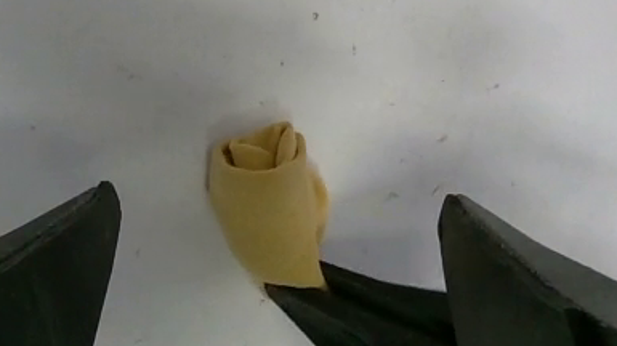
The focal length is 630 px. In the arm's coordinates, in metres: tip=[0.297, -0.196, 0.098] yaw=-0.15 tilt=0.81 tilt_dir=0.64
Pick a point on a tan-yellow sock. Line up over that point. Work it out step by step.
Tan-yellow sock: pixel (268, 197)
Where the gripper would land: (136, 111)
Gap right in the image ≈ 0.036 m
Gap up in the image ≈ -0.032 m
Image right, in the arm's axes = (cos(yaw), sin(yaw)) = (cos(-0.15), sin(-0.15)) = (0.989, -0.149)
Image up, in the arm's axes = (-sin(yaw), cos(yaw)) = (0.149, 0.989)
Move = gap right × image right + gap up × image up = 0.036 × (0.989, -0.149) + (-0.032) × (0.149, 0.989) = (0.031, -0.037) m
New position = tip + move = (0.297, -0.196) + (0.031, -0.037) = (0.328, -0.233) m
Distance to move = √(0.031² + (-0.037)²) = 0.048 m
Lined up already (within 0.02 m)? 0.048 ≥ 0.02, so no
